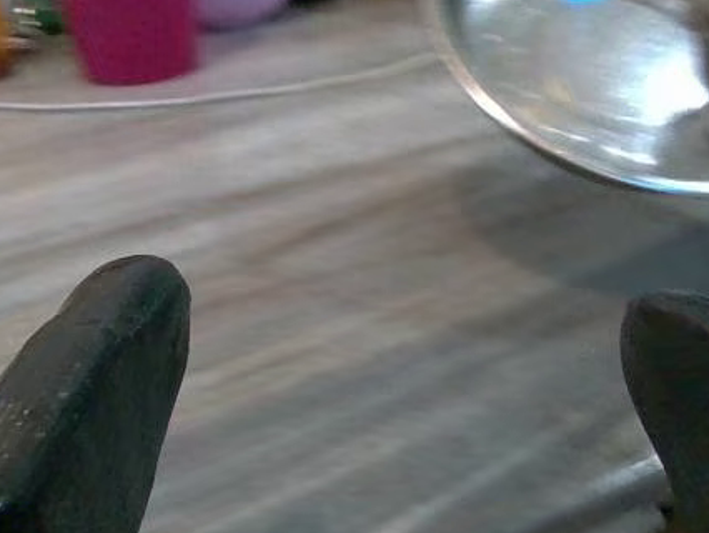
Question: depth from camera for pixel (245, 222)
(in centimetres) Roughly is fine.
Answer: 28cm

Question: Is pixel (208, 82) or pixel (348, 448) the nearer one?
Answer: pixel (348, 448)

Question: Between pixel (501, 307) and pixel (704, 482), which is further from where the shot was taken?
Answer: pixel (501, 307)

